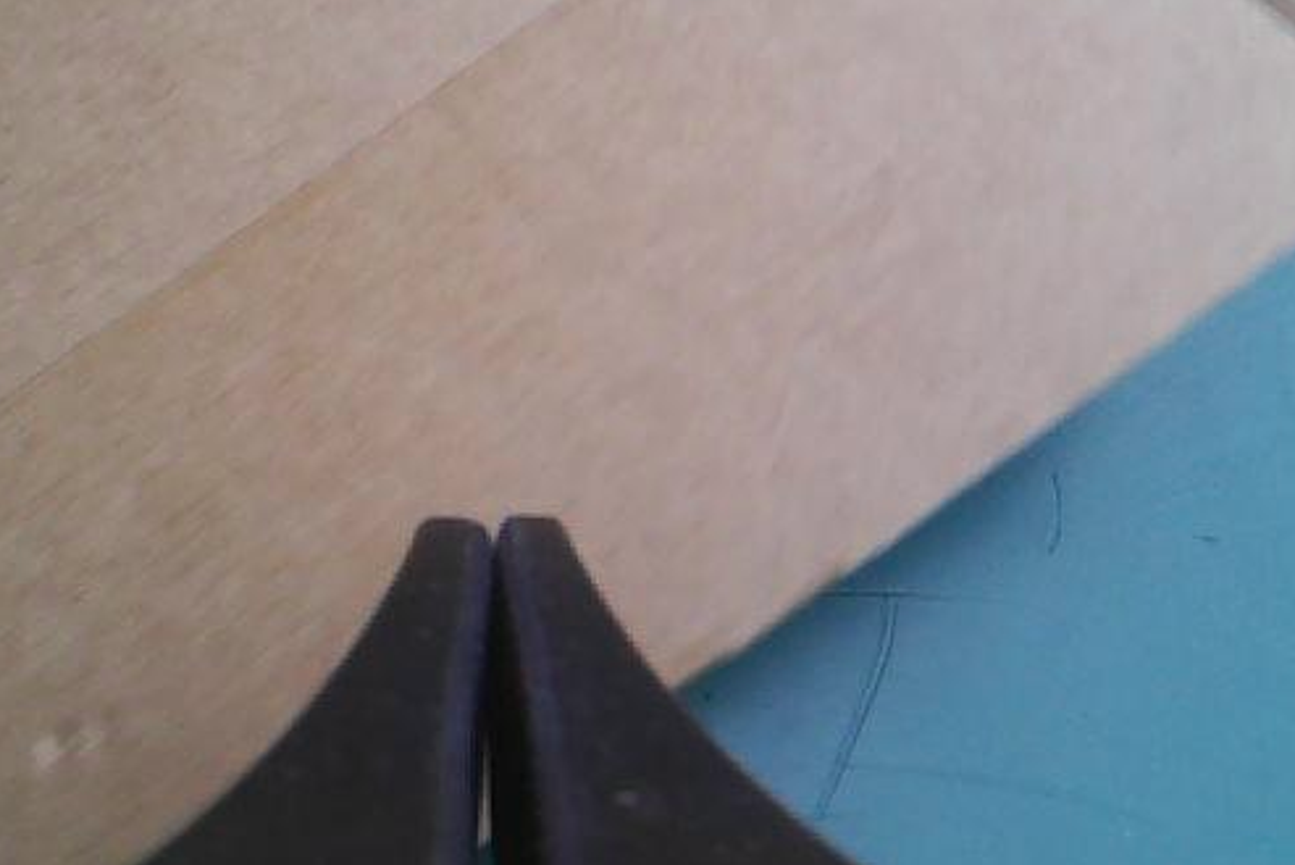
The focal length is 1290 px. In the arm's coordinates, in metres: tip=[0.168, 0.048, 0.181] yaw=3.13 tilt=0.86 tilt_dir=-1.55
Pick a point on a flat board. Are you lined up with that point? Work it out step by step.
Flat board: at (295, 98)
Going straight down, the gripper lands at: (499, 765)
Error right in the image ~ -0.042 m
Error up in the image ~ 0.128 m
Image right, in the arm's axes = (cos(yaw), sin(yaw)) = (cos(3.13), sin(3.13)) = (-1.000, 0.012)
Image up, in the arm's axes = (-sin(yaw), cos(yaw)) = (-0.012, -1.000)
Move = error right * image right + error up * image up = -0.042 * (-1.000, 0.012) + 0.128 * (-0.012, -1.000) = (0.040, -0.129) m
New position = tip + move = (0.168, 0.048) + (0.040, -0.129) = (0.208, -0.081) m
Length of the move = sqrt(0.040**2 + (-0.129)**2) = 0.135 m
Lined up (within 0.02 m)? 0.135 >= 0.02, so no
